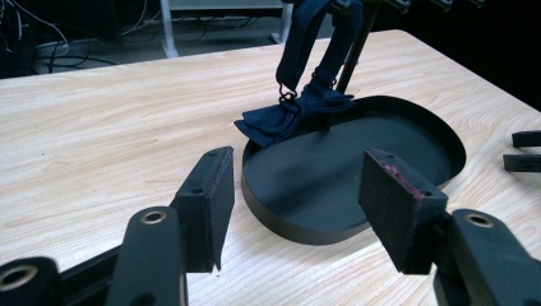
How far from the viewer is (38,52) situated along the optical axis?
143.7cm

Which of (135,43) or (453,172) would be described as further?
(135,43)

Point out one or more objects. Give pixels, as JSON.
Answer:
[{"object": "bow tie", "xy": [290, 114]}]

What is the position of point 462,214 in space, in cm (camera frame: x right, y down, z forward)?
(4.7, 1.5, 6.7)

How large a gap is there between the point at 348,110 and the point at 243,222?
0.735ft

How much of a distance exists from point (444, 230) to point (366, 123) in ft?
1.15

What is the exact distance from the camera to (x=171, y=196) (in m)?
0.28

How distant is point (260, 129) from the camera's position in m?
0.22

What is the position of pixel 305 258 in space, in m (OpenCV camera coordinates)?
(0.032, 0.097, 0.256)

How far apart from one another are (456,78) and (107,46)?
1.72 metres

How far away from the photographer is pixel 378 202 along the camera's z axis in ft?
0.29

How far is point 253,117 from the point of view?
235mm

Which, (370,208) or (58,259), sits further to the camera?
(58,259)

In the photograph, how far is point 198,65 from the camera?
0.45 metres

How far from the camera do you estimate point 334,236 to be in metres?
0.25

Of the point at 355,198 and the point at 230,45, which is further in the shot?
the point at 230,45

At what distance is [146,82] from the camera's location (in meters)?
0.40

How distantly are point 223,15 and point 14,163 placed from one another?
1.95 metres
